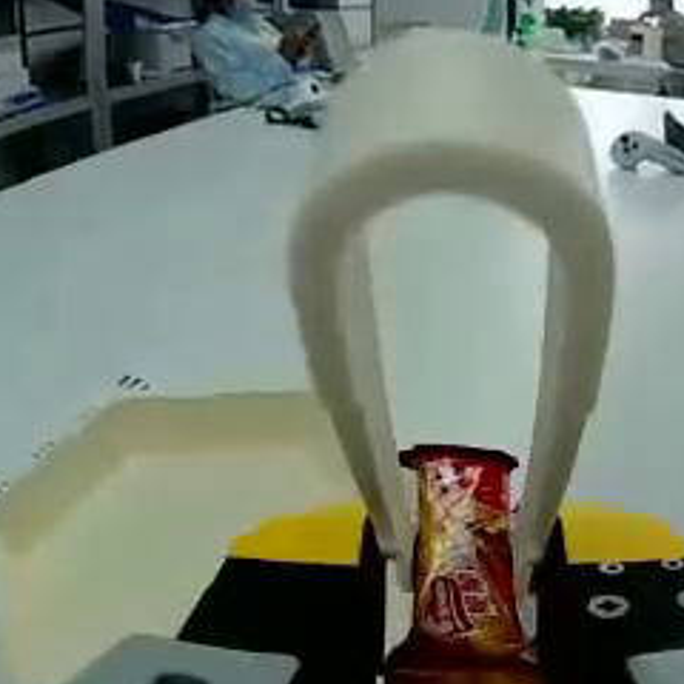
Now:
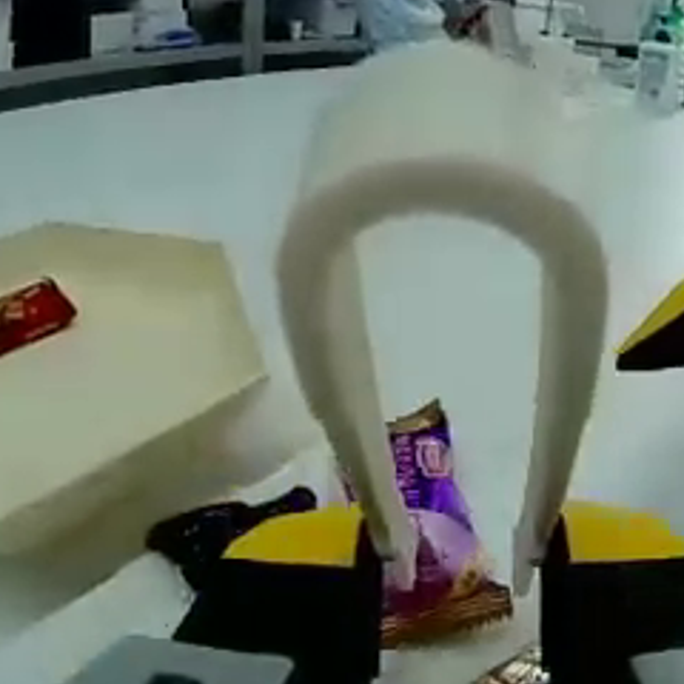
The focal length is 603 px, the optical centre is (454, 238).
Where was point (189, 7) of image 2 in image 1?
[29, 64]
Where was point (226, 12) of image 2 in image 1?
[64, 64]
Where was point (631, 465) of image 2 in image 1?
[675, 478]
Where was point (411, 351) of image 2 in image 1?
[481, 435]
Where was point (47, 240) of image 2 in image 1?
[116, 419]
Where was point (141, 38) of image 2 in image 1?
out of view
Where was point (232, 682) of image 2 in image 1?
on the gripper
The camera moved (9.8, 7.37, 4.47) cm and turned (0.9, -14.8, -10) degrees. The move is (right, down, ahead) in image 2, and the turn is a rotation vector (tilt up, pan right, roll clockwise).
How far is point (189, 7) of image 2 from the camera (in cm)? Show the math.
Match in image 1: (29, 64)
Lens distortion: too large to triangulate
Depth by eye: about 244.5 cm
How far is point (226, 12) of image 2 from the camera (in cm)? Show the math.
Match in image 1: (64, 64)
Lens distortion: too large to triangulate
Depth by eye: about 261.4 cm
